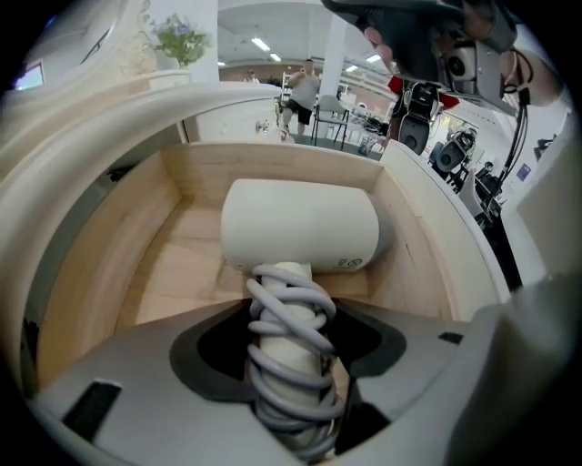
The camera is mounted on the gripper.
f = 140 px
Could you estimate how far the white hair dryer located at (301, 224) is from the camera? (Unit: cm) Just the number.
8.1
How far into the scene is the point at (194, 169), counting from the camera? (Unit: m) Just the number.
0.136
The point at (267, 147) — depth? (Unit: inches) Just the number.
4.7
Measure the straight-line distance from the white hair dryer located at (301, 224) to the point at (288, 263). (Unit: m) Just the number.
0.035
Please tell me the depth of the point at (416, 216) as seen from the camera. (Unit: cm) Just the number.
7.9
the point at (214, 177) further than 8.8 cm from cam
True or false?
true
